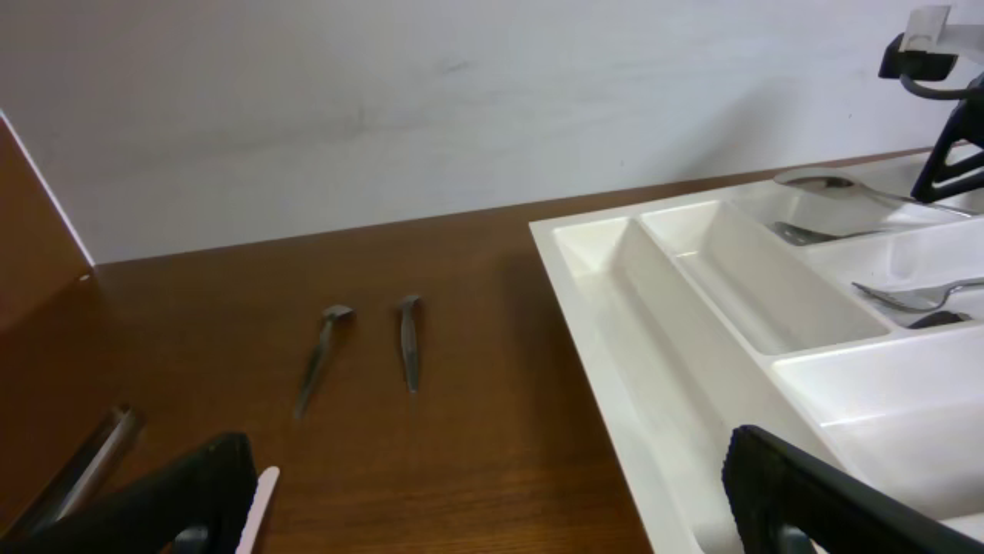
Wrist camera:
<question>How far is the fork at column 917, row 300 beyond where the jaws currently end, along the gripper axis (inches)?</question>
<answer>About 9.6 in along the axis.</answer>
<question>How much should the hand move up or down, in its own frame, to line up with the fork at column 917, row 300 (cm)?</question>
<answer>Move 10.0 cm down.</answer>
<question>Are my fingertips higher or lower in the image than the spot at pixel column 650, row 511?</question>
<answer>The fingertips are higher in the image.</answer>
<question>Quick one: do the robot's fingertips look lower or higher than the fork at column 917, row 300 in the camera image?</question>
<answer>The robot's fingertips are lower in the camera image.</answer>
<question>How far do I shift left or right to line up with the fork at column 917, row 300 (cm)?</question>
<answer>It's 30.7 cm right.</answer>
